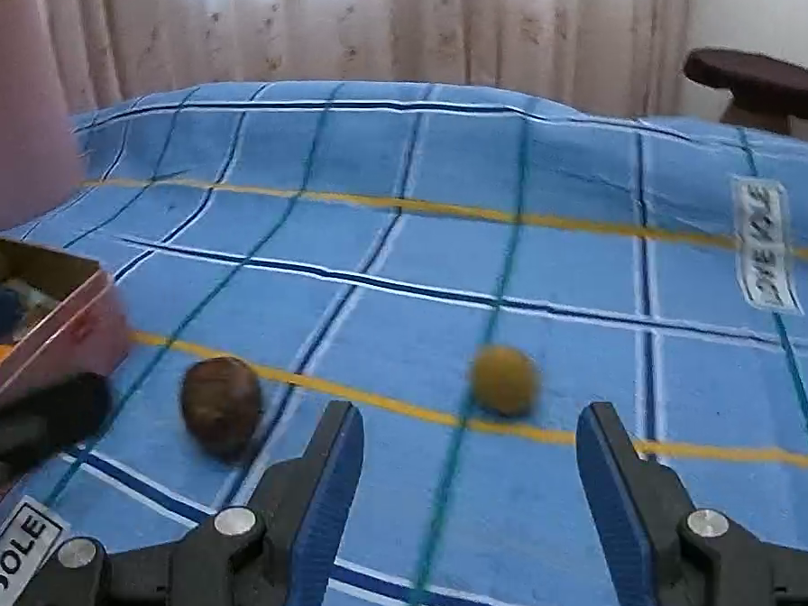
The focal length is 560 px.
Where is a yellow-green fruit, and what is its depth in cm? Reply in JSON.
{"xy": [503, 380], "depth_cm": 21.6}
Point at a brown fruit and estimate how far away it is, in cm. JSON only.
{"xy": [222, 405], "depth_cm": 18.9}
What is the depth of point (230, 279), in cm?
29.9
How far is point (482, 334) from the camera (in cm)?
26.1
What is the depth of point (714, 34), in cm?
210.4
